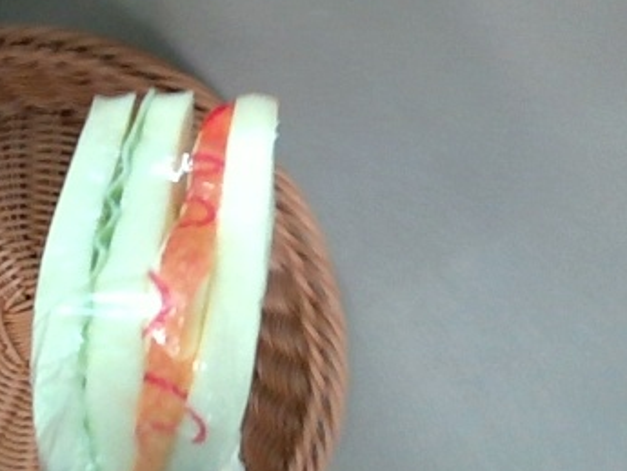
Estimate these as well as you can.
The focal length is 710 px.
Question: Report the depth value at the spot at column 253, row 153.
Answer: Close to 14.8 cm.

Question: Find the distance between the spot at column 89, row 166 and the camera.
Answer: 14.6 cm or so.

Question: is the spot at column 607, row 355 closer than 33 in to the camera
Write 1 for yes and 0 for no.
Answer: 1

